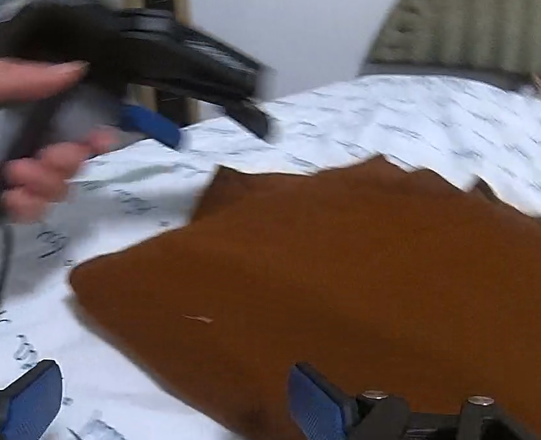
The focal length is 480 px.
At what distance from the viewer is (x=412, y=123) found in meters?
0.56

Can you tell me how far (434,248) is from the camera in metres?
0.36

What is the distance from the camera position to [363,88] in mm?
722

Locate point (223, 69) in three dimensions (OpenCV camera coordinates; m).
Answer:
(-0.023, -0.079, 0.246)

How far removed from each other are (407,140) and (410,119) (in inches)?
2.58

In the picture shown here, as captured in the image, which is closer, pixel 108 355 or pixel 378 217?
pixel 108 355

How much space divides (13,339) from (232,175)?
0.22 meters

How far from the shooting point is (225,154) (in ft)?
1.70

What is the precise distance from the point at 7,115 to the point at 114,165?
0.31m

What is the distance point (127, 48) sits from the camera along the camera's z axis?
0.23 meters

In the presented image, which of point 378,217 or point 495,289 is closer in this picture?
point 495,289

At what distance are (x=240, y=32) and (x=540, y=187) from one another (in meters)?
0.90

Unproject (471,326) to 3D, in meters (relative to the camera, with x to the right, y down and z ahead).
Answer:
(0.133, 0.066, 0.291)

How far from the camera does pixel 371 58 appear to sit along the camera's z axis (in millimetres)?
1131

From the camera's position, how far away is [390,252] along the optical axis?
0.35 metres

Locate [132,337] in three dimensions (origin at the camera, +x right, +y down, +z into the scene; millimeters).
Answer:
(-81, 70, 273)

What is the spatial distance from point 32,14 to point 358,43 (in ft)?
3.46

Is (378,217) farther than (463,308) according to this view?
Yes

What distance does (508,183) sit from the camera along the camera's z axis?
447 mm

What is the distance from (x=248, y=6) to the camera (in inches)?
44.14

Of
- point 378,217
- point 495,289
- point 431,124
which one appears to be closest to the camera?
point 495,289

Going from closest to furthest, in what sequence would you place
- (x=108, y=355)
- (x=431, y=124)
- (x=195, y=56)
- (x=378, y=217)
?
(x=195, y=56) → (x=108, y=355) → (x=378, y=217) → (x=431, y=124)

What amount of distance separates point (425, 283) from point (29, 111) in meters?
0.27
